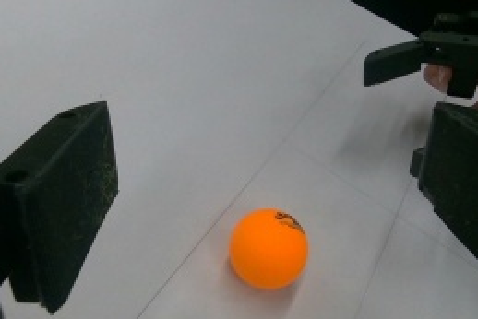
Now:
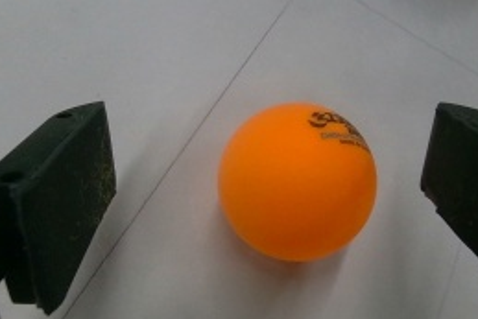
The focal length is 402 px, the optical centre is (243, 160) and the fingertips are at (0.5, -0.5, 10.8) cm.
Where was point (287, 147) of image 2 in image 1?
[264, 227]
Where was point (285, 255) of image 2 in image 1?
[261, 284]
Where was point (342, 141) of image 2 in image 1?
[290, 226]
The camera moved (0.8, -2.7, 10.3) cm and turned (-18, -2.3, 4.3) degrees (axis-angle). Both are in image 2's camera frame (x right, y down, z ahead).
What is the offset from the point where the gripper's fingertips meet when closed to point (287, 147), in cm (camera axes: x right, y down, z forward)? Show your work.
Match in image 1: (264, 227)
Lens distortion: small
With the camera's turn undone = (264, 227) rotated by (18, 2.3, -4.3) degrees = (280, 97)
Parallax in y = 97 - 147 = -50 px
Pixels from centre = 97 - 160 = -63 px
Depth = (focal length * move down - pixels from centre * move ahead) / parallax = (402 * (-2.7) - (-63) * 10.3) / (-50) = (-1085.4 - (-648.9)) / (-50) = -436.5 / (-50) = 8.7 cm
Right of the camera = (x - centre x) * depth / focal length = (287 - 243) * 8.7 / 402 = 1.0 cm
Down from the camera = (y - centre y) * depth / focal length = (147 - 160) * 8.7 / 402 = -0.3 cm
Offset = (right, down, depth) - fingertips = (1.0, -0.3, 8.7) - (0.5, -0.5, 10.8) = (0.5, 0.2, -2.1) cm
If I closed now, would that point be between the fingertips? yes
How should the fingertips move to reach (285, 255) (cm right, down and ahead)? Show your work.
Match in image 1: (261, 284)
Lens distortion: small
With the camera's turn undone = (261, 284) rotated by (18, 2.3, -4.3) degrees = (280, 152)
Parallax in y = 152 - 255 = -103 px
Pixels from centre = 152 - 160 = -8 px
Depth = (focal length * move down - pixels from centre * move ahead) / parallax = (402 * (-2.7) - (-8) * 10.3) / (-103) = (-1085.4 - (-82.4)) / (-103) = -1003 / (-103) = 9.7 cm
Right of the camera = (x - centre x) * depth / focal length = (285 - 243) * 9.7 / 402 = 1.0 cm
Down from the camera = (y - centre y) * depth / focal length = (255 - 160) * 9.7 / 402 = 2.3 cm
Offset = (right, down, depth) - fingertips = (1.0, 2.3, 9.7) - (0.5, -0.5, 10.8) = (0.5, 2.8, -1.1) cm
If I closed now, would that point be between the fingertips? no
